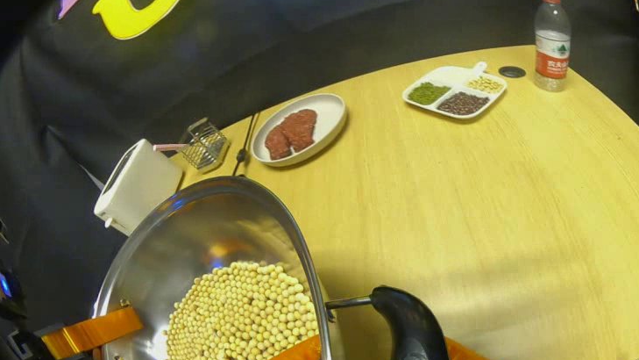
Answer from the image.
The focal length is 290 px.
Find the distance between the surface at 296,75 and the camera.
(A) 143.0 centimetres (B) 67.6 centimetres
(B) 67.6 centimetres
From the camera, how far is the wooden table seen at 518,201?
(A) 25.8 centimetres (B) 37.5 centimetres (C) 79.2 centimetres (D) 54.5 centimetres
(A) 25.8 centimetres
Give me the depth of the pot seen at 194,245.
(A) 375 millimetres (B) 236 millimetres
(B) 236 millimetres
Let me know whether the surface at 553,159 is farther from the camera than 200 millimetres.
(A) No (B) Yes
(B) Yes
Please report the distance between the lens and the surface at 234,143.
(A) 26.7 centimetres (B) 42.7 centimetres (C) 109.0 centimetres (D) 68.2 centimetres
(D) 68.2 centimetres
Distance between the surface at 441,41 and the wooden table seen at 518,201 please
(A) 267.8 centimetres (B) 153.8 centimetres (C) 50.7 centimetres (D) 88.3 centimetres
(C) 50.7 centimetres
